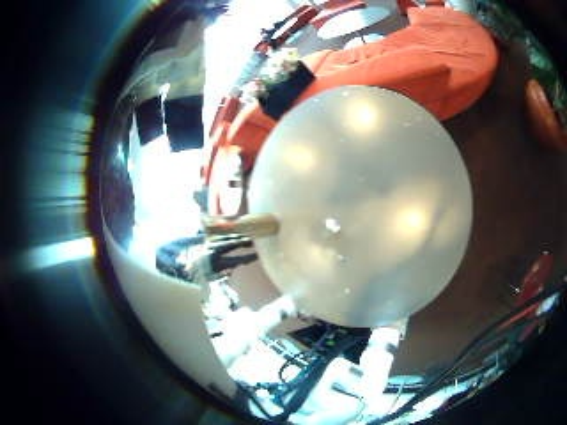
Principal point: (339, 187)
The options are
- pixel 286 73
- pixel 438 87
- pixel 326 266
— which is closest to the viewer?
pixel 326 266

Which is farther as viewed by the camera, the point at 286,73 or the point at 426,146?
the point at 286,73

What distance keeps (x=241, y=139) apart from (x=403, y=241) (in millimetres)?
1889

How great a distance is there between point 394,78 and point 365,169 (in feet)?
1.57

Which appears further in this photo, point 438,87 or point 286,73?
point 286,73

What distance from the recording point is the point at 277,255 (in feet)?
1.66

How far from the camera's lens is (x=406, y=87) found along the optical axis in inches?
19.05

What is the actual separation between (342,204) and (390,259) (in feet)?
0.65

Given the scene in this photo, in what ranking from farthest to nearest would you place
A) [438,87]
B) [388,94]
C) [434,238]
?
1. [438,87]
2. [388,94]
3. [434,238]

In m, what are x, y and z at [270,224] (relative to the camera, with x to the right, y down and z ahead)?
(-0.275, 0.145, 0.475)

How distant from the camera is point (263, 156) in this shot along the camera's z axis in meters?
0.60

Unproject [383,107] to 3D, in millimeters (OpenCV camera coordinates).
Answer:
(127, -234, 342)

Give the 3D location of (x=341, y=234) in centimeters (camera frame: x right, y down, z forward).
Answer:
(0.2, 13.9, 37.5)

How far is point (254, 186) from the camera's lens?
2.033 ft

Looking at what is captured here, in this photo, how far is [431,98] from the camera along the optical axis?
549mm

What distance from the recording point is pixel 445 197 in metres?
0.26

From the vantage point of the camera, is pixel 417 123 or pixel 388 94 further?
pixel 388 94

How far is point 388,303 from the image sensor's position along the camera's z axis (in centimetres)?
28.8

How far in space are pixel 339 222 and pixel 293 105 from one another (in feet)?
2.51

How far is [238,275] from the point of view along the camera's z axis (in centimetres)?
219.9

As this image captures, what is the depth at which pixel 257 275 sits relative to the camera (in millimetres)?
1777

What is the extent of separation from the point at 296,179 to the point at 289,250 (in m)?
0.28

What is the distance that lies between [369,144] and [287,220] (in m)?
0.40
